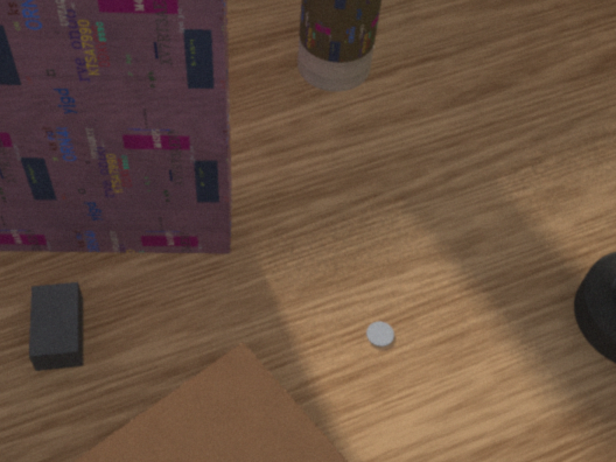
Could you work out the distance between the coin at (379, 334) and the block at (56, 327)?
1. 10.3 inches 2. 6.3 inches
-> 1.
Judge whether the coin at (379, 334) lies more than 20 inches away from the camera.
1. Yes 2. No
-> 1.
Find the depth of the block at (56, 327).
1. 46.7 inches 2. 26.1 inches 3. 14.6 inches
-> 2.
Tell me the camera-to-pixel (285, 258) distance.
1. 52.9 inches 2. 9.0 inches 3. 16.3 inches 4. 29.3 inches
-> 4.
